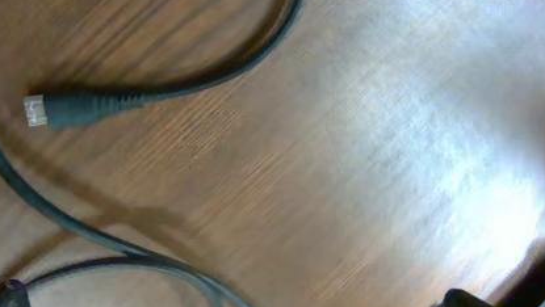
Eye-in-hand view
Input: At what distance from the camera does the surface at (172,225) appear?
Output: Somewhere near 0.206 metres.
Input: I'm checking: the surface at (162,295) further than 0.5 metres from the camera? (yes/no)
Output: no
Input: Work out how much farther the surface at (461,222) lies from the camera than the surface at (213,148) does.
Output: Around 0.097 metres deeper.
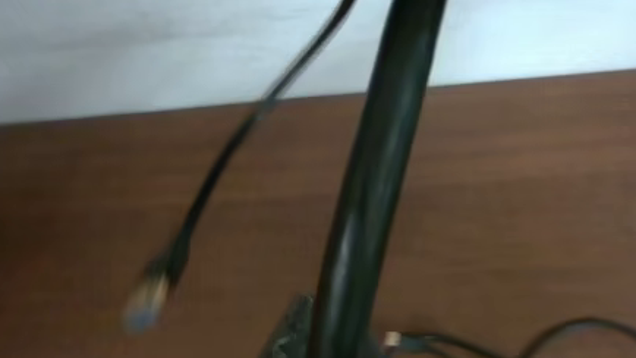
Input: At what distance from the camera does the surface at (156,113) appear?
Output: Somewhere near 0.652 metres.
Input: I'm checking: the surface at (556,8) further than 0.33 metres from the camera? (yes/no)
Output: yes
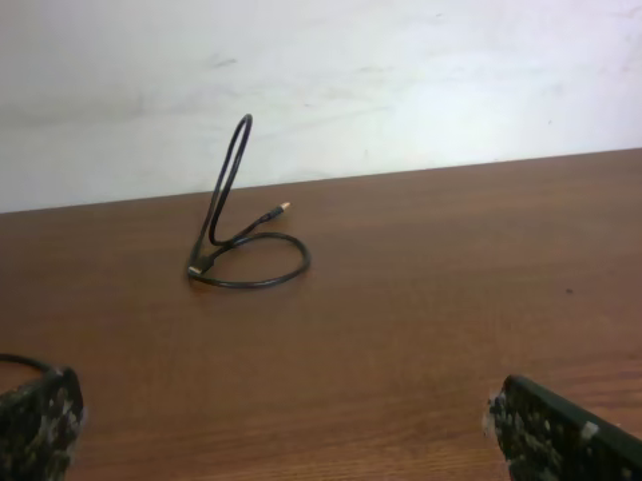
Input: At what distance from the camera does the surface at (570,389) appear?
Output: Somewhere near 0.296 metres.
Input: I'm checking: the surface at (328,287) further than 0.2 metres from the camera? (yes/no)
Output: yes
